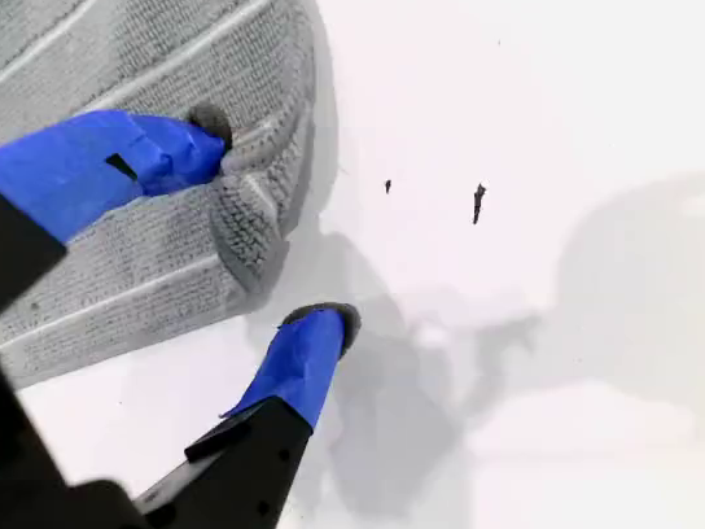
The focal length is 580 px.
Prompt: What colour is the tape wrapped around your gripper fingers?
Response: The tape on the fingers is blue.

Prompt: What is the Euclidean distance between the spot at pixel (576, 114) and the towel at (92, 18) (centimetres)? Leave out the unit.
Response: 13.0

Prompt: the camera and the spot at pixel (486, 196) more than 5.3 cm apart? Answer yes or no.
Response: Yes

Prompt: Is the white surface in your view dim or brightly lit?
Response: It is brightly lit, looking washed out in places, with soft grey shadows across it.

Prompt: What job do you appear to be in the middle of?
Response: Handling a cloth, perhaps wiping a surface

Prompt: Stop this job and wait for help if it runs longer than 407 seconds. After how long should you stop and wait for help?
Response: 407 seconds

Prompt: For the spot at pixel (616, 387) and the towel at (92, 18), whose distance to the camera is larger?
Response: towel at (92, 18)

